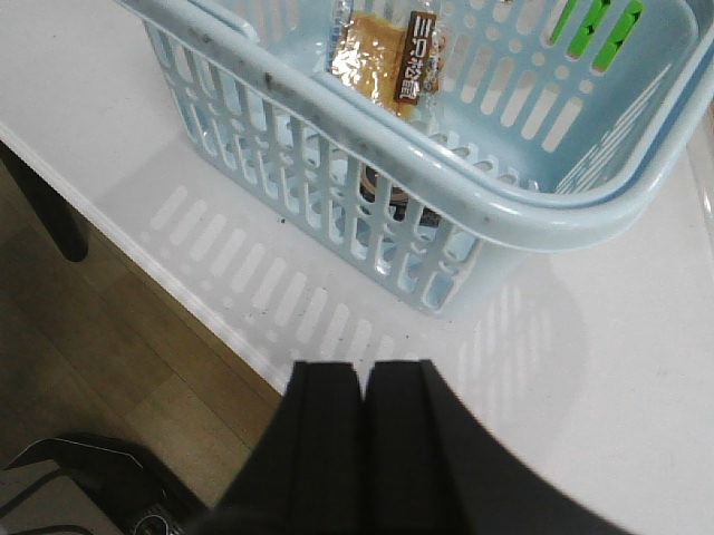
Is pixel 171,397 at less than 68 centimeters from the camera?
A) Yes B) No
B
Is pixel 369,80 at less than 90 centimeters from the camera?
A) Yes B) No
A
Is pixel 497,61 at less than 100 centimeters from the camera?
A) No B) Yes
B
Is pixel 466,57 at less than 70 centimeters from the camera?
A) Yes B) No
A
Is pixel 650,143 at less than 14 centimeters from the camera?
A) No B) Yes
A
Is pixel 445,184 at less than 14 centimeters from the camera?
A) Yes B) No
B
